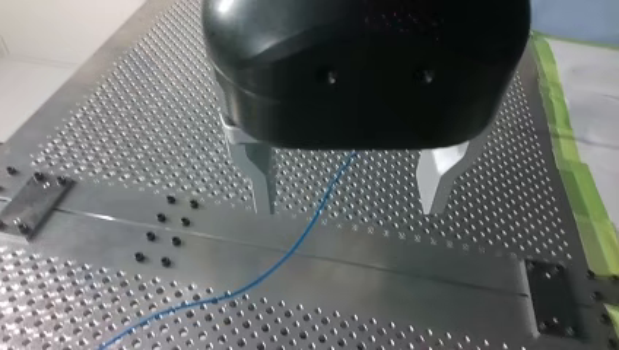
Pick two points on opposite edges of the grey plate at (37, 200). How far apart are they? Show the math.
Real size ≈ 9.0 cm
Edges: (11, 232), (55, 175)
Apparent size = sqrt((55 - 11)^2 + (232 - 175)^2) = 72 px
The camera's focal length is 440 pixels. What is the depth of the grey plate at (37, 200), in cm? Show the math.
Depth = focal length * real size / apparent size = 440 * 9.0 / 72 = 55.0 cm
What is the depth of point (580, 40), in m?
1.00
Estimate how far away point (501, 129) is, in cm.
73.3
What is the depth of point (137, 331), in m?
0.45
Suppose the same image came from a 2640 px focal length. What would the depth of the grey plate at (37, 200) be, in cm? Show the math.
Depth = focal length * real size / apparent size = 2640 * 9.0 / 72 = 330.0 cm
